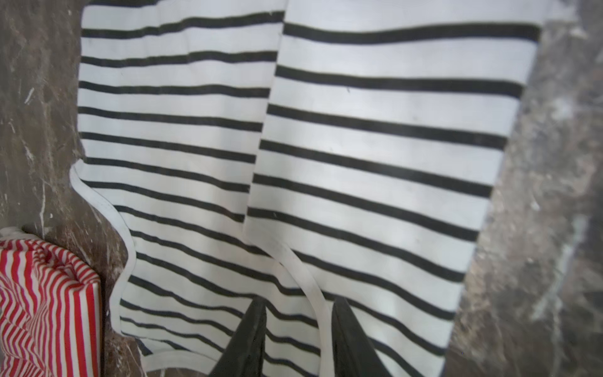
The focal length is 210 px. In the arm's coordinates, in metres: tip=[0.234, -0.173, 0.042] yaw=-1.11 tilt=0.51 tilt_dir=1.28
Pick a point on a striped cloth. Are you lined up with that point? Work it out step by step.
Striped cloth: at (294, 134)
Going straight down, the gripper lands at: (319, 270)
Offset right in the picture ≈ -0.016 m
Offset up in the picture ≈ 0.076 m
Picture right, in the arm's axes = (cos(yaw), sin(yaw)) = (cos(-1.11), sin(-1.11)) = (0.445, -0.896)
Picture up, in the arm's axes = (-sin(yaw), cos(yaw)) = (0.896, 0.445)
Move = offset right · picture right + offset up · picture up = -0.016 · (0.445, -0.896) + 0.076 · (0.896, 0.445) = (0.061, 0.048) m
Target = tip + move = (0.234, -0.173) + (0.061, 0.048) = (0.295, -0.125) m
Length of the move = √(0.061² + 0.048²) = 0.078 m
Lined up (within 0.02 m)? 0.078 ≥ 0.02, so no
